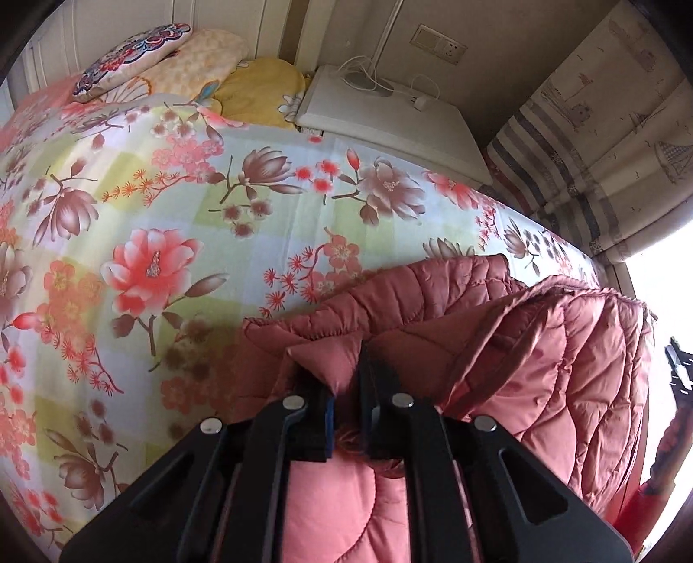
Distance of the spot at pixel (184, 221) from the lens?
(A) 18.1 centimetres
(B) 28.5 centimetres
(A) 18.1 centimetres
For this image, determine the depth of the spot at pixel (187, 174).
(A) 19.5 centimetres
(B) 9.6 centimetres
(A) 19.5 centimetres
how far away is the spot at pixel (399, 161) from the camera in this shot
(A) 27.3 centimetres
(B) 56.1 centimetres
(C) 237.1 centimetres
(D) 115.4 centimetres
(A) 27.3 centimetres
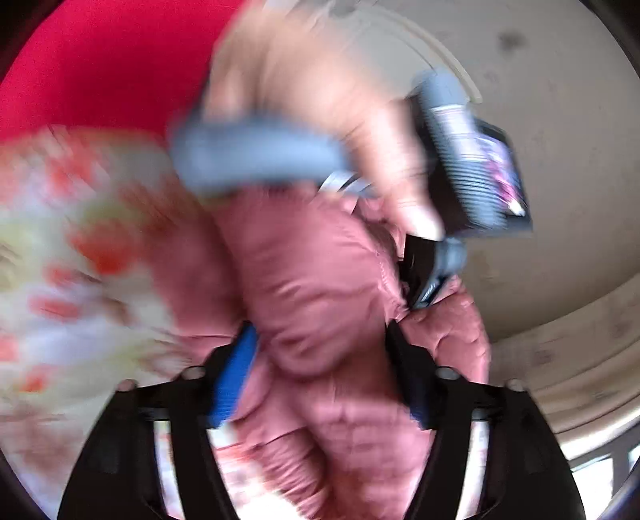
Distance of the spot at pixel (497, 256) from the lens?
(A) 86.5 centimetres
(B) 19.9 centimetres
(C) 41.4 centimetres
(A) 86.5 centimetres
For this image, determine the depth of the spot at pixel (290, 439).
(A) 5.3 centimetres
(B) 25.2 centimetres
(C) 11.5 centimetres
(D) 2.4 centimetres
(C) 11.5 centimetres
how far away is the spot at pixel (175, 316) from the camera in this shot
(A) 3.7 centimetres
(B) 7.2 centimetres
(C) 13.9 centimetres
(C) 13.9 centimetres
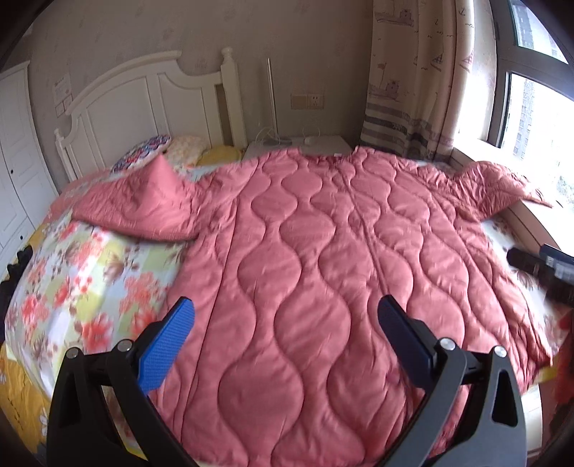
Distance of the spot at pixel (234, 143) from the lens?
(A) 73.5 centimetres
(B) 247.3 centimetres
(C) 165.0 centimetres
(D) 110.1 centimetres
(D) 110.1 centimetres
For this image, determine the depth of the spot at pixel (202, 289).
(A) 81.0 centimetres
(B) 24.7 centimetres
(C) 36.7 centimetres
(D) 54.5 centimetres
(B) 24.7 centimetres
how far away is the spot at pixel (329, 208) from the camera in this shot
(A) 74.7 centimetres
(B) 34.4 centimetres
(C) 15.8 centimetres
(B) 34.4 centimetres
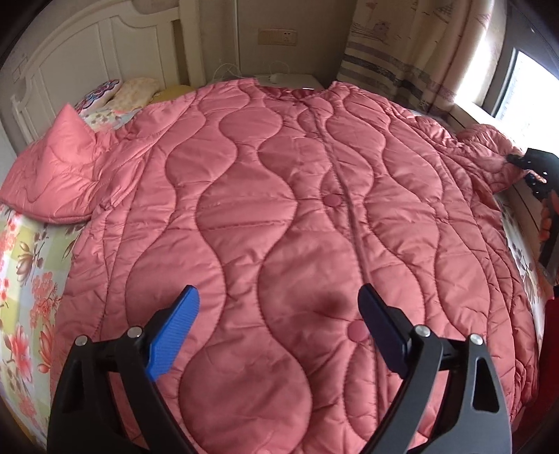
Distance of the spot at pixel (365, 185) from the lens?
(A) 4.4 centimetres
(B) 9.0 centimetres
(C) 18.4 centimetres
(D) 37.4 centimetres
(C) 18.4 centimetres
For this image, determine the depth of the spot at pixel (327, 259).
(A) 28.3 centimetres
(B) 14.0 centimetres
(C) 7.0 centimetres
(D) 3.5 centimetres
(B) 14.0 centimetres
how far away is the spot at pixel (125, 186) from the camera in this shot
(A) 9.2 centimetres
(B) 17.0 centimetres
(B) 17.0 centimetres
